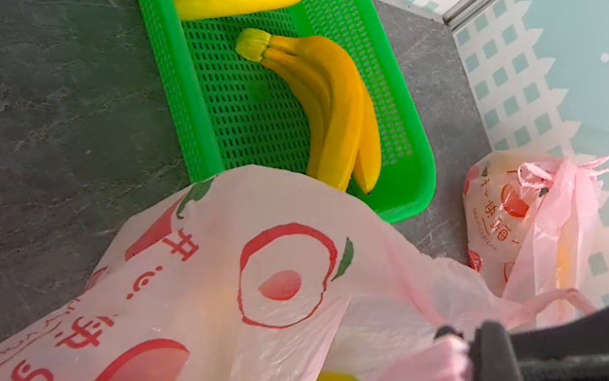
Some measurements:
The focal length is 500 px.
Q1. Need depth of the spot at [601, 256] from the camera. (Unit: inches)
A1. About 28.7 inches from the camera.

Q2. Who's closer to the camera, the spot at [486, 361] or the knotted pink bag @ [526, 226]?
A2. It looks like the spot at [486, 361] is nearer.

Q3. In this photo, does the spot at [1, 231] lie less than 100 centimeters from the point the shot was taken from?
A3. yes

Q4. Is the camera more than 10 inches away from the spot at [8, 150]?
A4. yes

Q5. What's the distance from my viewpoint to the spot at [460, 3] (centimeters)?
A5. It's about 92.6 centimeters away.

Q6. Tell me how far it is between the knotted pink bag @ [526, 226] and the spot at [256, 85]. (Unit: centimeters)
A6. Approximately 36.7 centimeters.

